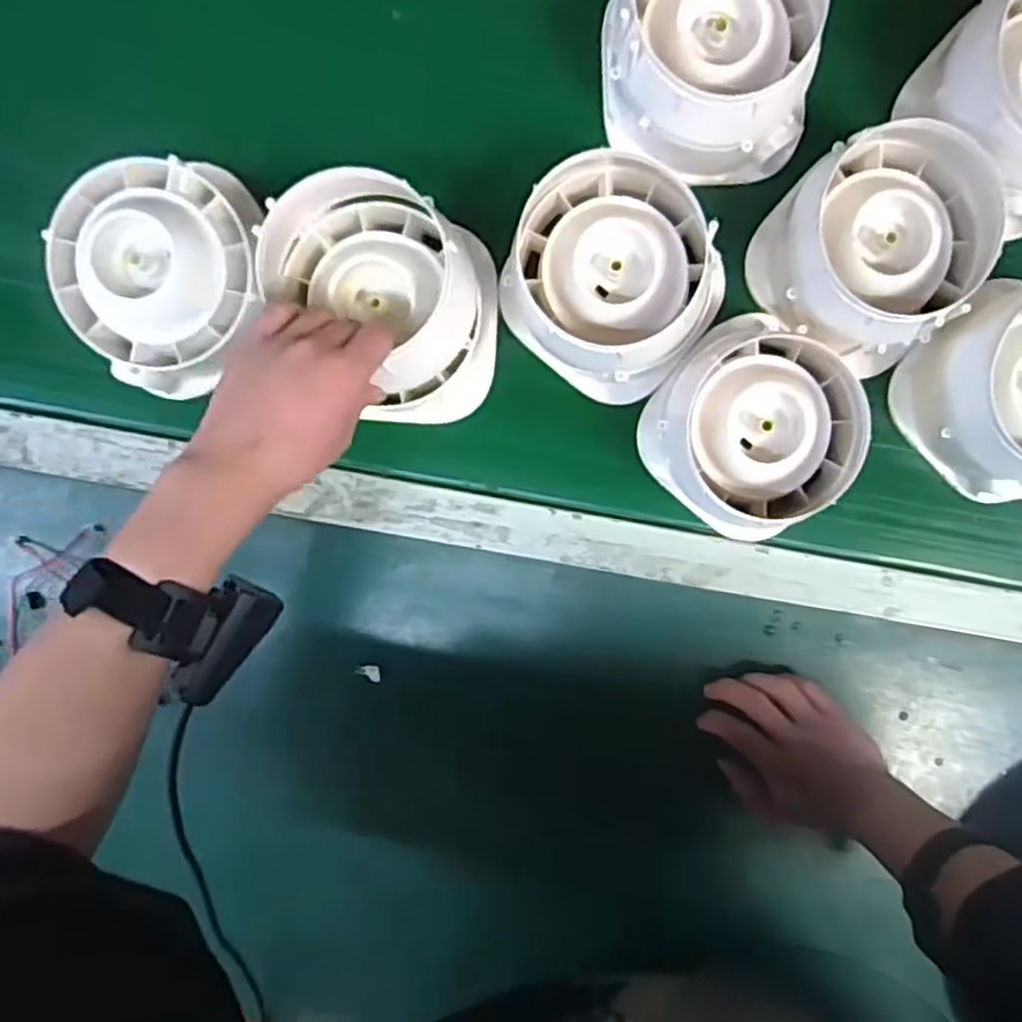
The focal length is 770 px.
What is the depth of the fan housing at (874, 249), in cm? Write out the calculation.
Edges: (787, 324), (973, 139)
Physical size ≈ 17.6 cm
Size in the image = sqrt((973 - 787)^2 + (324 - 139)^2) = 262 px
Depth = focal length * physical size / size in the image = 770 * 17.6 / 262 = 51.7 cm
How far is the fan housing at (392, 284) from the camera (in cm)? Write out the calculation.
Edges: (376, 170), (376, 422)
Physical size ≈ 16.4 cm
Size in the image = 422 - 170 = 252 px
Depth = focal length * physical size / size in the image = 770 * 16.4 / 252 = 50.1 cm
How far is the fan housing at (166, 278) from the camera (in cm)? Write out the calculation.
Edges: (174, 155), (174, 401)
Physical size ≈ 16.3 cm
Size in the image = 401 - 155 = 246 px
Depth = focal length * physical size / size in the image = 770 * 16.3 / 246 = 51.0 cm
